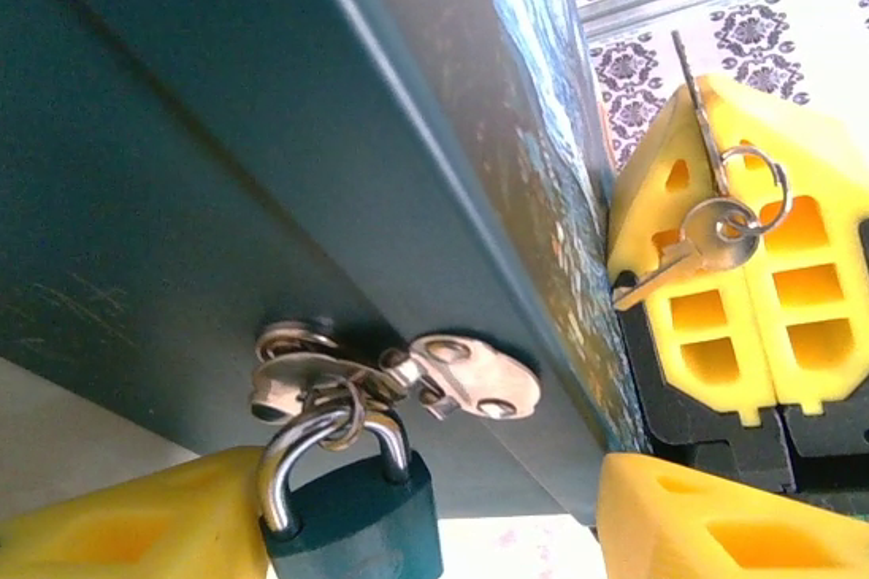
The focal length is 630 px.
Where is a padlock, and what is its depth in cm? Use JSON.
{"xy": [354, 536], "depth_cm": 7.7}
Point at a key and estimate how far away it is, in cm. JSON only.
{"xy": [709, 246], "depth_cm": 11.6}
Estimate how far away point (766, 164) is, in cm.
11.1
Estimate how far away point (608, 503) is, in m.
0.09
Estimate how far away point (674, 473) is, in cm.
8.3
